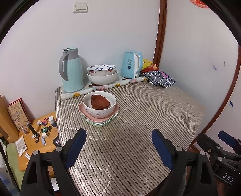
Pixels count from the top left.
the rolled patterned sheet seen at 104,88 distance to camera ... 51.3 centimetres
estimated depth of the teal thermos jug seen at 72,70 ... 40.8 centimetres
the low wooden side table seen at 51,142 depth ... 38.6 centimetres
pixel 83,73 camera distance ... 58.2 centimetres
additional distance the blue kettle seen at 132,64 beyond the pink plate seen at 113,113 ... 26.8 centimetres
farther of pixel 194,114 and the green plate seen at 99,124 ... Pixel 194,114
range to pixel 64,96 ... 41.0 centimetres
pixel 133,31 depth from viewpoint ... 57.6 centimetres
